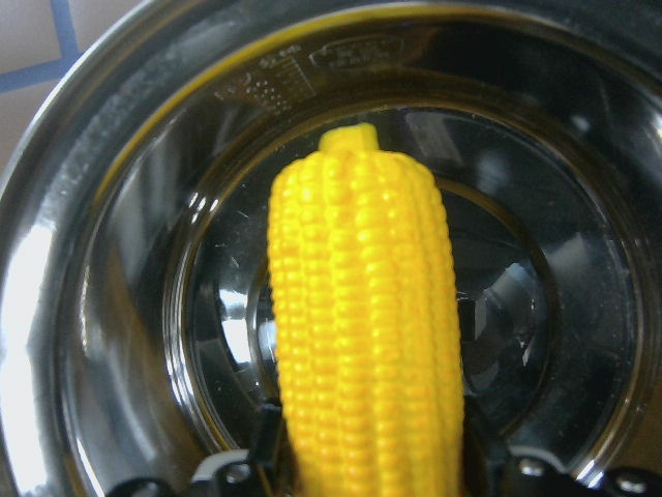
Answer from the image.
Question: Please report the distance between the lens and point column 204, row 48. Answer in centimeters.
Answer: 13.7

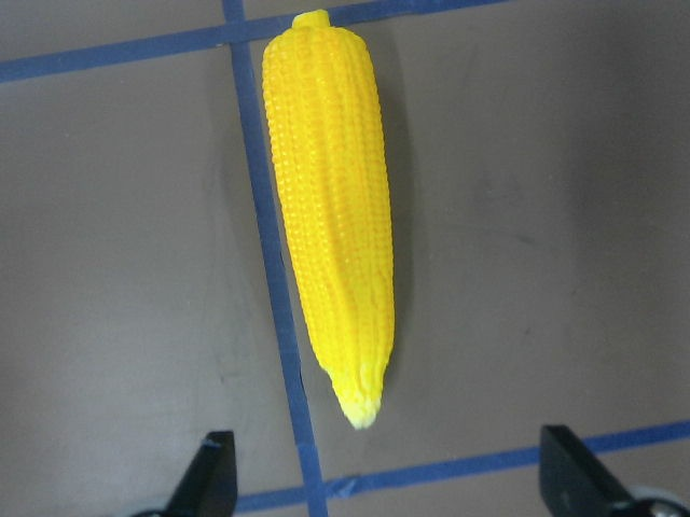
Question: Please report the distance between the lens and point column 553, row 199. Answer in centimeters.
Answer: 25.5

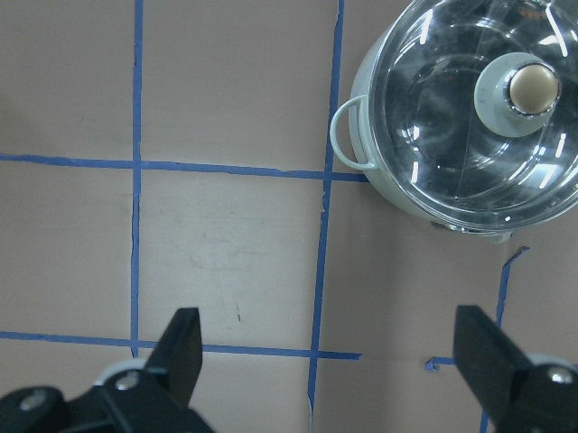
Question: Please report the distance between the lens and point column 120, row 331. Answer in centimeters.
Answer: 52.3

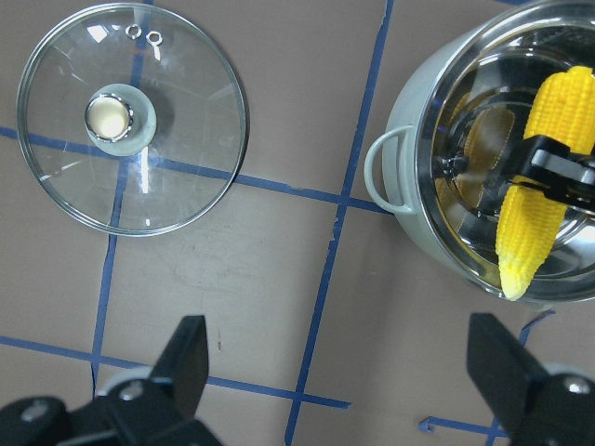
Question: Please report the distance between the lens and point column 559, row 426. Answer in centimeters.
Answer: 8.2

